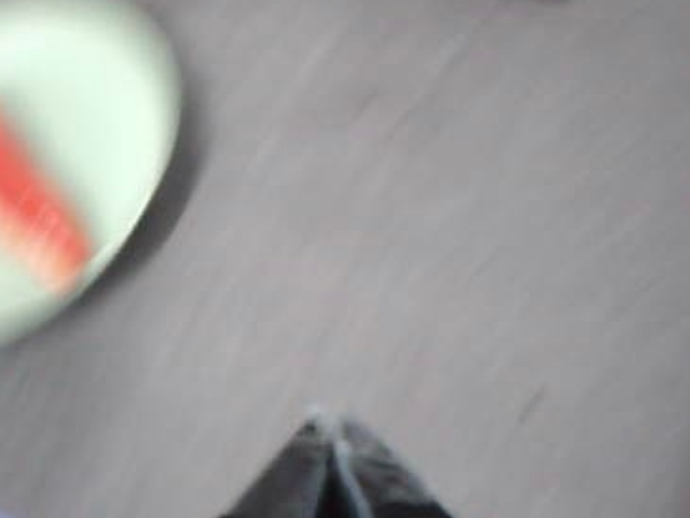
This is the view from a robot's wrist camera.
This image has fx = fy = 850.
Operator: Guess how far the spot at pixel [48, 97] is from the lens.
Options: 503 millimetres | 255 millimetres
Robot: 503 millimetres
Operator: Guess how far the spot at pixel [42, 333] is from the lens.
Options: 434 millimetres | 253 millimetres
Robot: 434 millimetres
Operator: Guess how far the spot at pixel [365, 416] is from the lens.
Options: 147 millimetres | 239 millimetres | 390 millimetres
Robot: 390 millimetres
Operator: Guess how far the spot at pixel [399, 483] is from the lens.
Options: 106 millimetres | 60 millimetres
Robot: 106 millimetres
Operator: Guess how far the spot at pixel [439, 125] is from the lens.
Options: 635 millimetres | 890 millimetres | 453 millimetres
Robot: 453 millimetres
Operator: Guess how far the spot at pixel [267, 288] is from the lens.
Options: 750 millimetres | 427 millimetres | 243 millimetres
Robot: 427 millimetres
